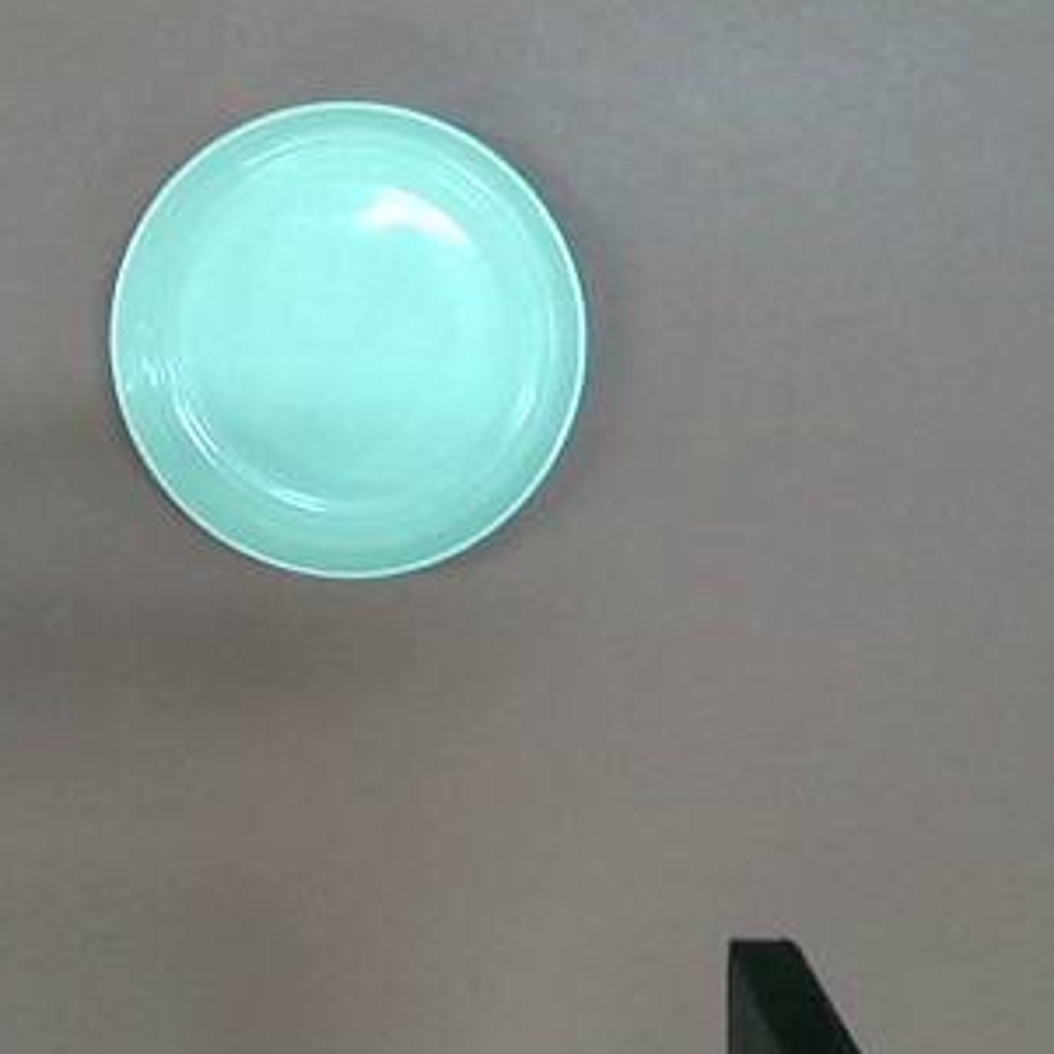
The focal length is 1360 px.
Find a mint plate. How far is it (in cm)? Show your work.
Location: (348, 341)
Edges: (110, 341), (586, 341)
Apparent span = 586 − 110 = 476 px
True span ≈ 19.9 cm
Depth = focal length × true span ÷ apparent span = 1360 × 19.9 ÷ 476 = 56.9 cm
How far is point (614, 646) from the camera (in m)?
0.608
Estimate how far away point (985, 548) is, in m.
0.594
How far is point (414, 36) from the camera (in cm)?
56.4
